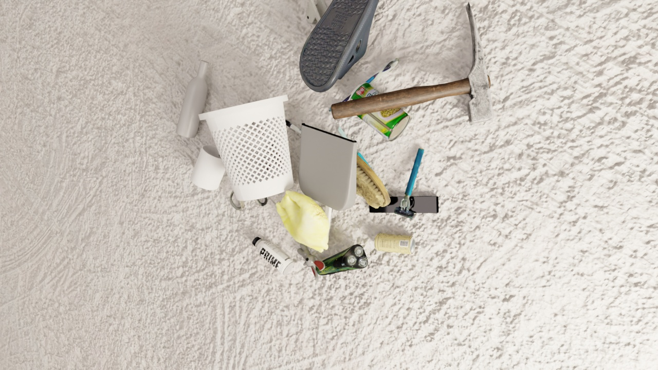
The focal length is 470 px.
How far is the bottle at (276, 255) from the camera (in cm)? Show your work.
Opposite edges: (253, 238), (292, 271)
Real span ≈ 12.2 cm
Span in the image = √((292 − 253)² + (271 − 238)²) = 51 px
Distance = focal length × real span ÷ span in the image = 470 × 12.2 ÷ 51 = 112.4 cm
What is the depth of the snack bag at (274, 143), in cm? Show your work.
Opposite edges: (274, 117), (276, 170)
Real span ≈ 12.7 cm
Span in the image = √((276 − 274)² + (170 − 117)²) = 53 px
Distance = focal length × real span ÷ span in the image = 470 × 12.7 ÷ 53 = 112.6 cm
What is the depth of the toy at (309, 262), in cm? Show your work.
Opposite edges: (299, 244), (319, 275)
Real span ≈ 8.3 cm
Span in the image = √((319 − 299)² + (275 − 244)²) = 37 px
Distance = focal length × real span ÷ span in the image = 470 × 8.3 ÷ 37 = 105.4 cm
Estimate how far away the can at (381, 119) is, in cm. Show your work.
Opposite edges: (353, 92), (403, 131)
Real span ≈ 12.9 cm
Span in the image = √((403 − 353)² + (131 − 92)²) = 63 px
Distance = focal length × real span ÷ span in the image = 470 × 12.9 ÷ 63 = 96.2 cm
